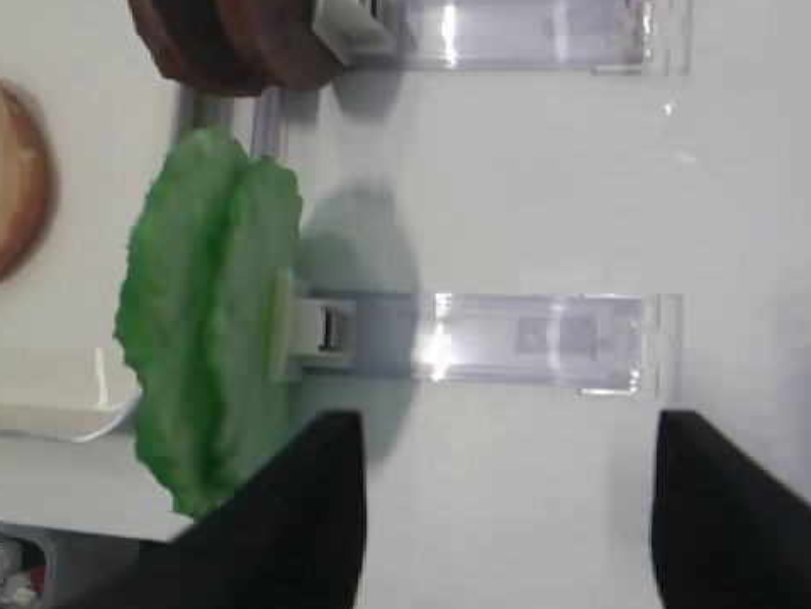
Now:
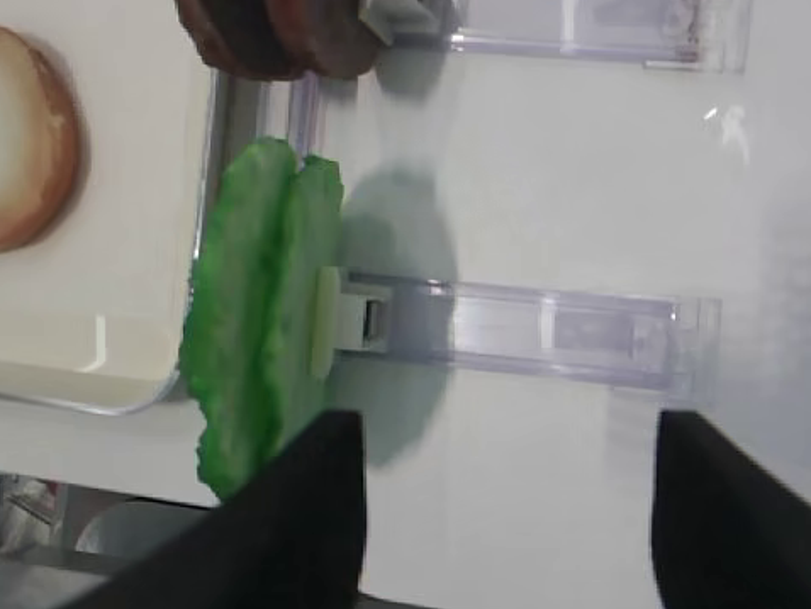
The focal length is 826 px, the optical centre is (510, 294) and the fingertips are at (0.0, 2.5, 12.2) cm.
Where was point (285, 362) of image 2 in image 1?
[232, 349]
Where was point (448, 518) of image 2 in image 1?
[419, 538]
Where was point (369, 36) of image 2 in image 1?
[323, 50]
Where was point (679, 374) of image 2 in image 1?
[643, 371]
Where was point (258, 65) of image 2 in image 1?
[215, 75]
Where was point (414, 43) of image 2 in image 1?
[371, 64]
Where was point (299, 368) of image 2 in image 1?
[251, 365]
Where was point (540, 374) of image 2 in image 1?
[504, 381]
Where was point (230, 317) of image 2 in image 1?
[170, 290]
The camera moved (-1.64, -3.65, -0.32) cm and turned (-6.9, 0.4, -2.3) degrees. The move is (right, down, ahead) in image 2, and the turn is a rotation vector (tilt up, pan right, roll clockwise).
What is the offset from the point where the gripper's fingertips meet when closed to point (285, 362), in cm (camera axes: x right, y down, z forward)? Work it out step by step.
In image 1: (232, 349)
Lens distortion: small
Corrected for the turn = (232, 349) rotated by (6.9, -0.4, 2.3) degrees = (226, 238)
Disparity in y = 238 - 362 = -124 px
Pixels from centre = 238 - 294 = -56 px
Depth = (focal length × move down - pixels from centre × move ahead) / disparity = (826 × (-3.65) - (-56) × (-0.32)) / (-124) = (-3014.9 - 17.92) / (-124) = -3032.82 / (-124) = 24.5 cm
Right of the camera = (x - centre x) × depth / focal length = (285 - 510) × 24.5 / 826 = -6.7 cm
Down from the camera = (y - centre y) × depth / focal length = (362 - 294) × 24.5 / 826 = 2.0 cm
From the fingertips = (right, down, depth) - fingertips = (-6.7, 2.0, 24.5) - (0.0, 2.5, 12.2) = (-6.7, -0.5, 12.3) cm
Between the fingers? no
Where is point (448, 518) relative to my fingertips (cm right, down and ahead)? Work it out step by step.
In image 1: (419, 538)
Lens distortion: small
Corrected for the turn = (419, 538) rotated by (6.9, -0.4, 2.3) degrees = (408, 429)
Disparity in y = 429 - 518 = -89 px
Pixels from centre = 429 - 294 = 135 px
Depth = (focal length × move down - pixels from centre × move ahead) / disparity = (826 × (-3.65) - 135 × (-0.32)) / (-89) = (-3014.9 - (-43.2)) / (-89) = -2971.7 / (-89) = 33.4 cm
Right of the camera = (x - centre x) × depth / focal length = (448 - 510) × 33.4 / 826 = -2.5 cm
Down from the camera = (y - centre y) × depth / focal length = (518 - 294) × 33.4 / 826 = 9.1 cm
From the fingertips = (right, down, depth) - fingertips = (-2.5, 9.1, 33.4) - (0.0, 2.5, 12.2) = (-2.5, 6.6, 21.2) cm
Between the fingers? no
